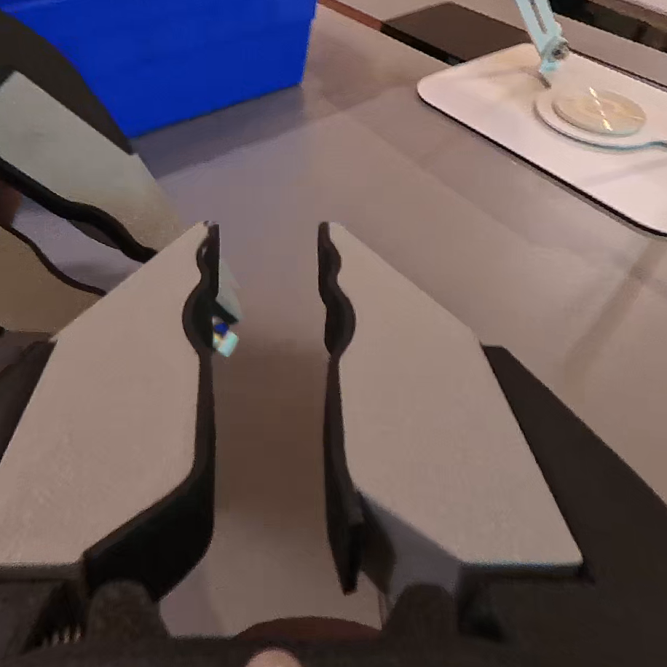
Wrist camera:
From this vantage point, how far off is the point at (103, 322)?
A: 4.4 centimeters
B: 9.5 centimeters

B

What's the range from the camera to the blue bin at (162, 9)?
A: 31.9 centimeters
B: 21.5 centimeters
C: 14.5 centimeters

A

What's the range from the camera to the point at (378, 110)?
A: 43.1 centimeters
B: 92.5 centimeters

A

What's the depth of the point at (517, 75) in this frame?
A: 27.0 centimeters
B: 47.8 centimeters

B

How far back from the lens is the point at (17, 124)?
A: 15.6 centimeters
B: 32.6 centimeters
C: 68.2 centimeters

A

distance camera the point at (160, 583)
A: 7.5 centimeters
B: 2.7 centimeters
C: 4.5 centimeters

A

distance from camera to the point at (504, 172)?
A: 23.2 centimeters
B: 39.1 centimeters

B

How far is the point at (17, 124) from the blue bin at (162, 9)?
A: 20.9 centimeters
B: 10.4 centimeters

A

